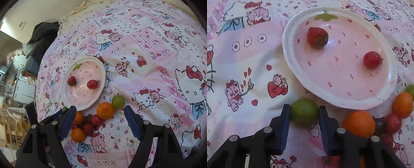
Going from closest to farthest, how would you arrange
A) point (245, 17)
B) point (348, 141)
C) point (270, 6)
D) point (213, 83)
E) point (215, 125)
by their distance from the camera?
point (348, 141) < point (215, 125) < point (213, 83) < point (245, 17) < point (270, 6)

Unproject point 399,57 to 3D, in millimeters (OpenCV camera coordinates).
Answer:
(199, -56, 193)

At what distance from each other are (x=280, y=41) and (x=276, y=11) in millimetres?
81

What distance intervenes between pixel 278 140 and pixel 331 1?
0.967 ft

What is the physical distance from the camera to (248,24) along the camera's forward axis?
6.06 inches

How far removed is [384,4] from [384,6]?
0.030 m

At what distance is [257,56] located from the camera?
0.147 metres

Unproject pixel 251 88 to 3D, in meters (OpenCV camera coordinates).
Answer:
(-0.077, 0.007, 0.136)

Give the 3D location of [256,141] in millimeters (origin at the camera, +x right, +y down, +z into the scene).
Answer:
(-36, 39, 64)

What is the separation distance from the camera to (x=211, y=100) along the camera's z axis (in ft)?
0.385

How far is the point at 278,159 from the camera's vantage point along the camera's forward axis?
0.105m

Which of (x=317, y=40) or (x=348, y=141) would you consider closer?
(x=348, y=141)

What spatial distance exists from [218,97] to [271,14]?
0.166m

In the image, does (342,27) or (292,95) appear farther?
(342,27)

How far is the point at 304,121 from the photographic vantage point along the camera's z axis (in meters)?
0.114

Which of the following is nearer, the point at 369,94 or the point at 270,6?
the point at 369,94

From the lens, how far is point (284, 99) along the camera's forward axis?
132 millimetres

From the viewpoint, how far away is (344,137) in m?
0.074

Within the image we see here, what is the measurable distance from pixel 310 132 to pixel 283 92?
5.8cm

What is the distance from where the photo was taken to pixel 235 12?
172 millimetres

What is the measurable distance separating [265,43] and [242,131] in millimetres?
125

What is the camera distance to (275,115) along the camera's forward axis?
0.400ft

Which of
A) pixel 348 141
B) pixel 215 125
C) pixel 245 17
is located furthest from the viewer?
pixel 245 17
